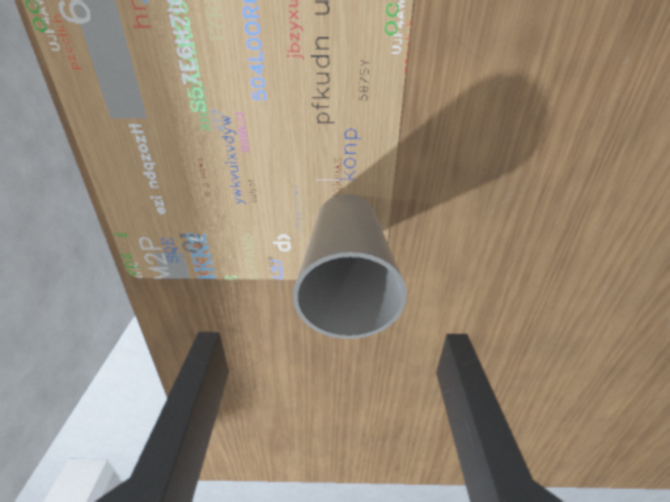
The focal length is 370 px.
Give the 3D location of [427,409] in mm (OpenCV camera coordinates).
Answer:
(124, 213, 495)

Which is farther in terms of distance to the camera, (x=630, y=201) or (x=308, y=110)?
(x=630, y=201)

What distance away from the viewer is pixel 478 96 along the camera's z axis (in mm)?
273

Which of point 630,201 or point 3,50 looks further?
point 3,50

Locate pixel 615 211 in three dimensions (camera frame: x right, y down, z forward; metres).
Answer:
(0.248, -0.035, 0.326)

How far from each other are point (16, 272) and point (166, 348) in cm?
35.2

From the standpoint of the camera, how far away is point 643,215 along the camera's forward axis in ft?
1.076

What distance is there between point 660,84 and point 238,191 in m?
0.330

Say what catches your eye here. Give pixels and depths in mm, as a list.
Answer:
- cup (348, 281): 304 mm

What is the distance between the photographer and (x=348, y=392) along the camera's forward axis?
1.560 ft

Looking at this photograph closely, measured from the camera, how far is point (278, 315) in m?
0.400

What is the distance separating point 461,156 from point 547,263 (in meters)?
0.149

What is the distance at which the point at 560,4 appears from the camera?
24.2 centimetres

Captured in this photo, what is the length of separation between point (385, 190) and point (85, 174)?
253mm

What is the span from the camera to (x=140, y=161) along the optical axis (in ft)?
0.991

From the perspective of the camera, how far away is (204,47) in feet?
0.839

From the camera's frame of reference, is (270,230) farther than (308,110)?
Yes

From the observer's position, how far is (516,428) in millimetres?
518
